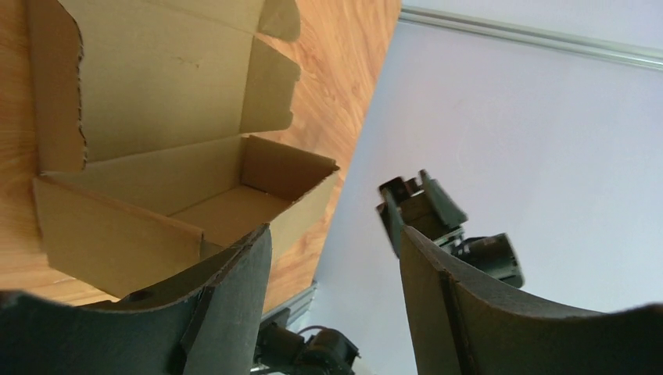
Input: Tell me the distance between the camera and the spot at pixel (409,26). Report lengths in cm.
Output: The camera's distance to the spot at pixel (409,26) comes out to 86.4 cm.
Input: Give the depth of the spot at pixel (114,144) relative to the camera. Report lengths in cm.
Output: The image puts the spot at pixel (114,144) at a depth of 19.7 cm.
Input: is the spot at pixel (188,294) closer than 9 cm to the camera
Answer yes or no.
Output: yes
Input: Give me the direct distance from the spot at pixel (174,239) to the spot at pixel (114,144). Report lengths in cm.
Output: As the crow flies, the spot at pixel (174,239) to the spot at pixel (114,144) is 9.5 cm.
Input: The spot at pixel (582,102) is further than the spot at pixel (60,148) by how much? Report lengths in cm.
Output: Seen from the camera, the spot at pixel (582,102) lies further off than the spot at pixel (60,148) by about 61.8 cm.
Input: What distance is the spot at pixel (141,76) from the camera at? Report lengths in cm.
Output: The spot at pixel (141,76) is at a depth of 20.0 cm.
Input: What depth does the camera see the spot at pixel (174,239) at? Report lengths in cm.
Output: Measured from the camera, the spot at pixel (174,239) is 14.3 cm away.
